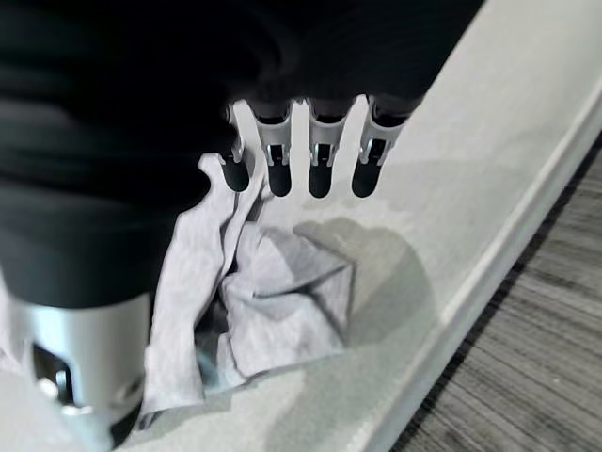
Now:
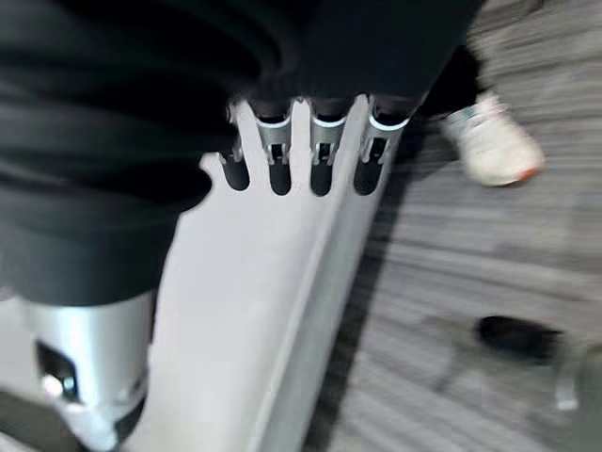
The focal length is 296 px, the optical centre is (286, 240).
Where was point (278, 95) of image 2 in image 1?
on the gripper
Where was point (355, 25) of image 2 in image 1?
on the gripper
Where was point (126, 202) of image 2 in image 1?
on the gripper
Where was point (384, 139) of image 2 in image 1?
on the gripper
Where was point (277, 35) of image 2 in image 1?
on the gripper
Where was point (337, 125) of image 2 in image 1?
on the gripper
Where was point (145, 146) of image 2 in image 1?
on the gripper
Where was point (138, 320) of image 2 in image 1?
on the gripper
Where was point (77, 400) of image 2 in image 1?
on the gripper
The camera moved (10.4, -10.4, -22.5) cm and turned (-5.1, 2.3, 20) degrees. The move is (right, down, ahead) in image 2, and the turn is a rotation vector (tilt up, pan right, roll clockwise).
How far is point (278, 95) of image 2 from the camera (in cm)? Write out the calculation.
In image 1: it moves with the camera, so can't triangulate
Estimated depth ≈ 7.7 cm
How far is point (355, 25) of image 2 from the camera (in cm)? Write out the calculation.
In image 1: it moves with the camera, so can't triangulate
Estimated depth ≈ 6.1 cm
